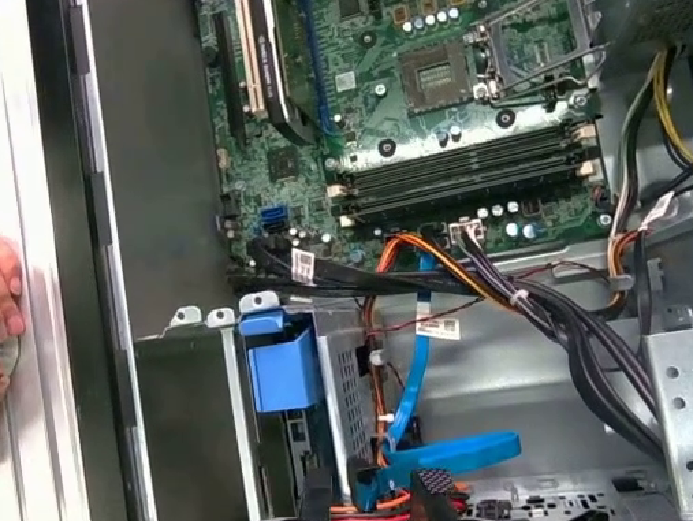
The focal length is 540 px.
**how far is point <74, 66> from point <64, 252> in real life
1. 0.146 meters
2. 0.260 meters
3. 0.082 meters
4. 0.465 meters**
3

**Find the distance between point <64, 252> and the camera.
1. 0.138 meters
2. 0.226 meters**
2

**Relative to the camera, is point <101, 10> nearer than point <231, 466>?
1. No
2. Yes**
2

